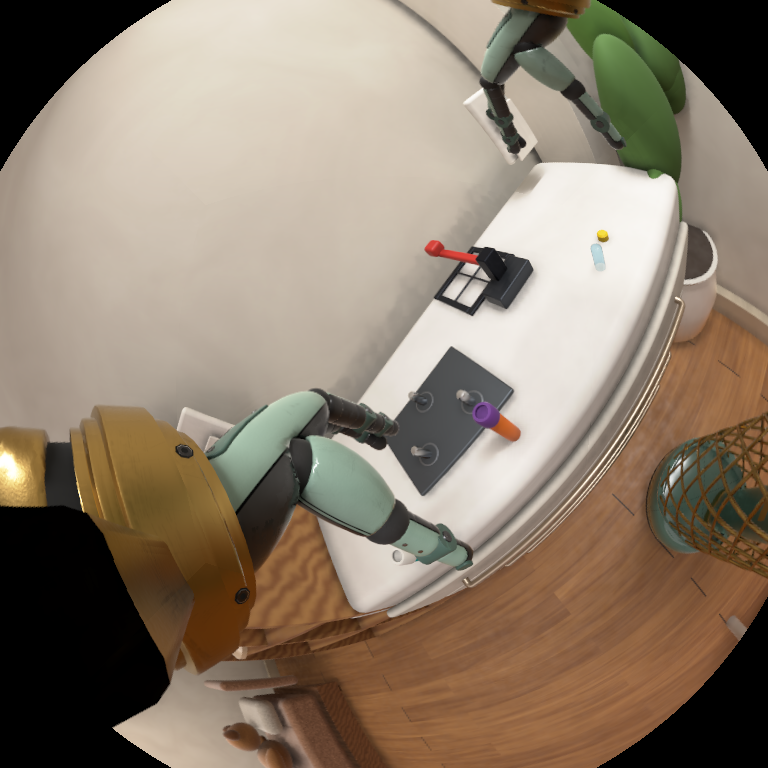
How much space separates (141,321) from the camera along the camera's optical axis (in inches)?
15.85

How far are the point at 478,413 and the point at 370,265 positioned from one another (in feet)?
1.505

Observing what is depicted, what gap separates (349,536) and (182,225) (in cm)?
72.9

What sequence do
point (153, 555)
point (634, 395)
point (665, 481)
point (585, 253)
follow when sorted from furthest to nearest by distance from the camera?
point (665, 481) > point (634, 395) > point (585, 253) > point (153, 555)

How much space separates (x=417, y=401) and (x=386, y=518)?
0.374 metres

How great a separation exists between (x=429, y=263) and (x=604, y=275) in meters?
0.442

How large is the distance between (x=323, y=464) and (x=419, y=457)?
376mm

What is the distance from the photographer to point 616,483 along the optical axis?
2.291 feet

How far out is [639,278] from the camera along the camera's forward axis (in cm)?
24.2

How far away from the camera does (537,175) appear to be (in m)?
0.452

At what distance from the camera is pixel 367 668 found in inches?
39.17

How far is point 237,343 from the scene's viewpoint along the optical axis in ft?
1.774

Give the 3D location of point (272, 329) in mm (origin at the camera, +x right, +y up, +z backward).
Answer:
(-256, 125, -563)

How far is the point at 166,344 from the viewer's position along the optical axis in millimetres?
457

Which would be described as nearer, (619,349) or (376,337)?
(619,349)

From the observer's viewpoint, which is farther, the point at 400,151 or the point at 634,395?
the point at 400,151

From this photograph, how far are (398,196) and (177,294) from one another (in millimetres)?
545

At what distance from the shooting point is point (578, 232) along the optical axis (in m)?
0.339

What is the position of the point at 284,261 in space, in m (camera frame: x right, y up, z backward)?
(-0.213, 0.262, -0.498)

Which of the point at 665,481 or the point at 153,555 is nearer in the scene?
the point at 153,555

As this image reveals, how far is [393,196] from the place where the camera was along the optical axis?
1.672ft

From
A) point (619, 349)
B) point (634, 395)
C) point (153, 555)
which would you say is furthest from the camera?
point (634, 395)

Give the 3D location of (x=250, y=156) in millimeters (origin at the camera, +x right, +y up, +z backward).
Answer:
(-268, 457, -342)
